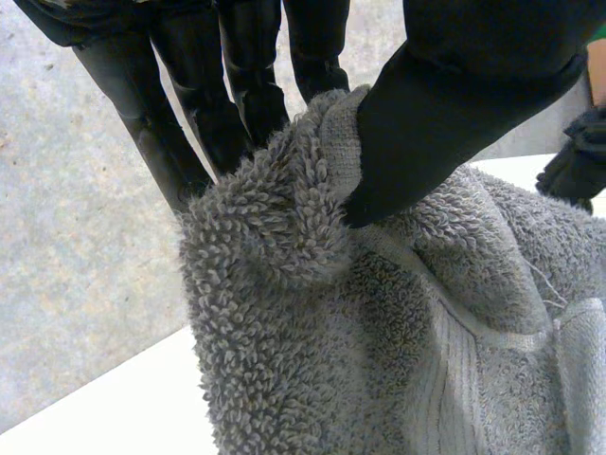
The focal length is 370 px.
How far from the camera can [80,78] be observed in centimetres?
59.7

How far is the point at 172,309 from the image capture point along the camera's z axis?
0.689 meters

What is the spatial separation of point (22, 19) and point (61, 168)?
225 millimetres

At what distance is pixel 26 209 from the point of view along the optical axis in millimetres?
582

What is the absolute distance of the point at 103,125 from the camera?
2.022 feet

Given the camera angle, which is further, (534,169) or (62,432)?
(534,169)

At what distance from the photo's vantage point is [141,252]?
0.659 metres

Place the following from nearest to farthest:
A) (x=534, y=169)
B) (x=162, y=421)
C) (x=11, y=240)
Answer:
(x=162, y=421) < (x=11, y=240) < (x=534, y=169)

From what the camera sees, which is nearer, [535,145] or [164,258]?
[164,258]

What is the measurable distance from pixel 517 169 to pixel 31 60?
0.916 m

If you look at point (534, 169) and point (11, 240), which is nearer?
point (11, 240)

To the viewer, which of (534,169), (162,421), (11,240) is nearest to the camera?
(162,421)

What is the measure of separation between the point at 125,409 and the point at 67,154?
40.8 centimetres

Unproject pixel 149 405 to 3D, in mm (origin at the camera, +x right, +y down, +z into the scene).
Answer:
(-216, 244, 516)

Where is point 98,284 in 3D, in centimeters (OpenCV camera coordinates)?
(-35.2, 9.3, 63.4)

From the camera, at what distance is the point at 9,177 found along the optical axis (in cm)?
56.9

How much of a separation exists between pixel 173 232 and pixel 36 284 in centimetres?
22.8

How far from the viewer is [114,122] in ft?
2.044

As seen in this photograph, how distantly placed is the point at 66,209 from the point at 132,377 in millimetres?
296

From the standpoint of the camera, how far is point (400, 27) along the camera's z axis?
84.8cm

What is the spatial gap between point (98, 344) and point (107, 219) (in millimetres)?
219

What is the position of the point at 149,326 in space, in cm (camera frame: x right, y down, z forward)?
(-28.2, 17.5, 67.4)

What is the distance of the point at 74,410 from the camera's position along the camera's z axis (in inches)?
22.43
